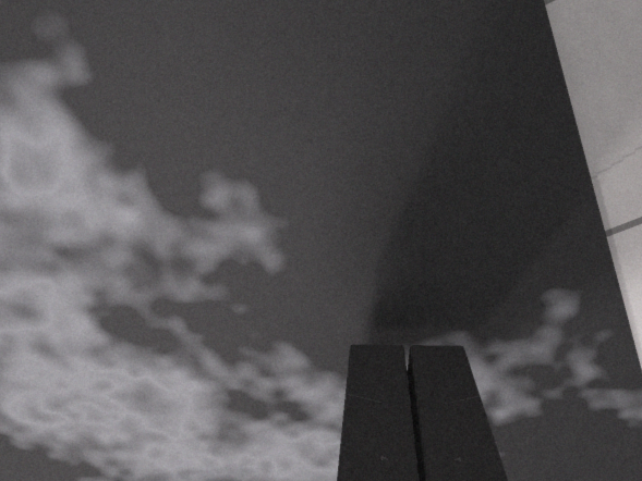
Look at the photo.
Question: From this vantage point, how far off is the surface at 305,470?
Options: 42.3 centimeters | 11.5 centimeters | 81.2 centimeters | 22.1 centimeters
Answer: 11.5 centimeters

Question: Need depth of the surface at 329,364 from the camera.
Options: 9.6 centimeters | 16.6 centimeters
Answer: 9.6 centimeters

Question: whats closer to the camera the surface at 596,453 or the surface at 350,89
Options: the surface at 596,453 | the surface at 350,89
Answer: the surface at 350,89

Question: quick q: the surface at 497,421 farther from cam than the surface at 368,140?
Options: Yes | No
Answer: Yes

